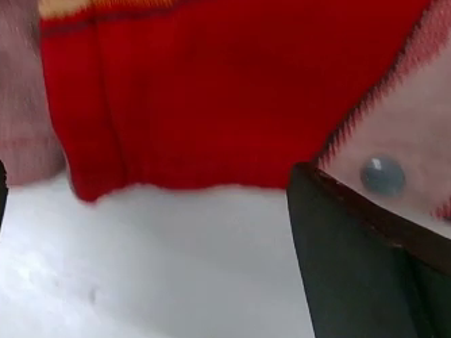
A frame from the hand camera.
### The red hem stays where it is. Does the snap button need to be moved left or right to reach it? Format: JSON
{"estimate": "left"}

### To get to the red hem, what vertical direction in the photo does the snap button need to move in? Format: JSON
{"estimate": "up"}

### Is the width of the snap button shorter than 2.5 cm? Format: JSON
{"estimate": true}

